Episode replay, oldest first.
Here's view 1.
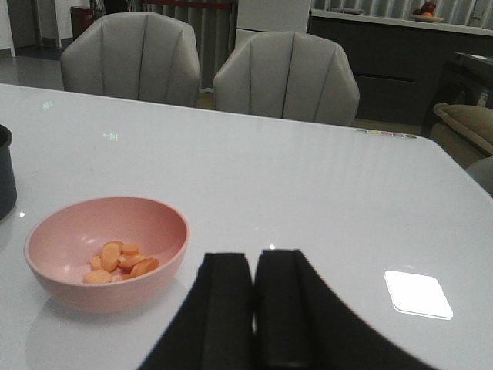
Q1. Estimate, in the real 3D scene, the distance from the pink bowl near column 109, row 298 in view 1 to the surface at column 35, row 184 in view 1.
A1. My estimate is 30.1 centimetres.

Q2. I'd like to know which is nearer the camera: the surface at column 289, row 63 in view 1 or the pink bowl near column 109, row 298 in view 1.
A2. The pink bowl near column 109, row 298 in view 1 is nearer.

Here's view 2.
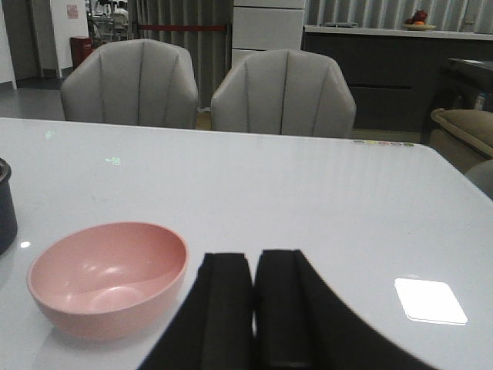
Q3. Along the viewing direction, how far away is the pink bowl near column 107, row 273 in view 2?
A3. I'd estimate 38.5 centimetres.

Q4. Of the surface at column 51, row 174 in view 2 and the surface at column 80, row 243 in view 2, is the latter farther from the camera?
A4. No.

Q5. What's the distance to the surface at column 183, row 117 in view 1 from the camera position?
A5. Looks like 84.8 centimetres.

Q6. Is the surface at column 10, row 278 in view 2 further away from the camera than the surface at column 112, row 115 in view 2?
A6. No.

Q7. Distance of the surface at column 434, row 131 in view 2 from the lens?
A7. Estimated at 158.2 centimetres.

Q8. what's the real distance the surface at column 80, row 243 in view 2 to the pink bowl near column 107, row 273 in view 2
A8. Somewhere around 4.1 centimetres.

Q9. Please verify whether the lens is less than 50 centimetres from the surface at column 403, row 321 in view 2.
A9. Yes.

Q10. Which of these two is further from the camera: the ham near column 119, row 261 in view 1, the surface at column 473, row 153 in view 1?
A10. The surface at column 473, row 153 in view 1 is more distant.

